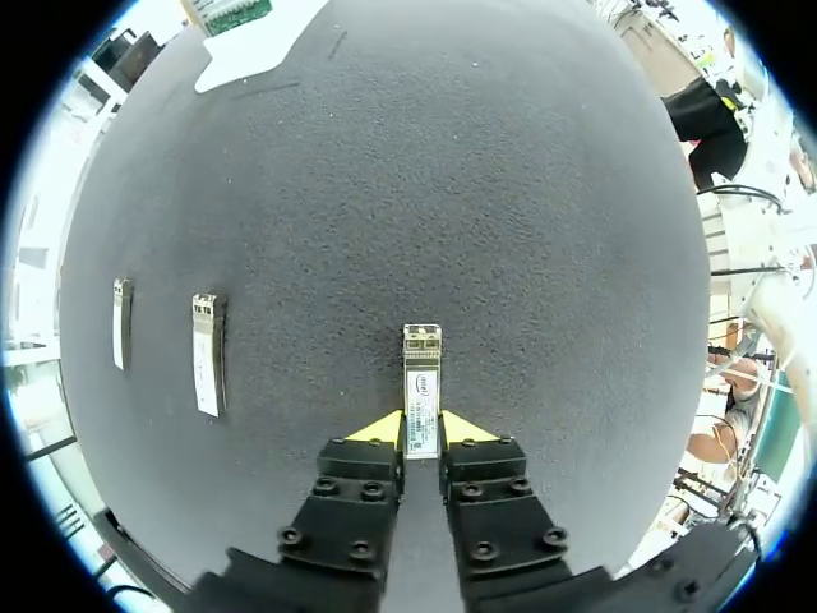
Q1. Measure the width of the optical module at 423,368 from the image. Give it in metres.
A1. About 0.014 m across.

